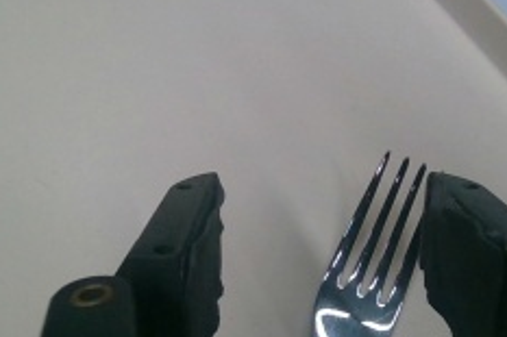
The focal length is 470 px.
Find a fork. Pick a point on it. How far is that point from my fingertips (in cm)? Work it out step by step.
Where the fingertips would meet: pixel (317, 207), depth ≈ 11.2 cm
Fork: pixel (355, 314), depth ≈ 14.4 cm
Forward = object depth - fingertip depth = 14.4 - 11.2 = 3.2 cm
Right of the fingertips ≈ 1.4 cm
Down from the fingertips ≈ 3.4 cm
Straight-line distance = √(forward² + right² + down²) = √(3.2² + 1.4² + 3.4²) = 4.9 cm
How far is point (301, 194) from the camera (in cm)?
16.0
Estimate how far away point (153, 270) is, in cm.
7.0
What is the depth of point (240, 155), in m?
0.166
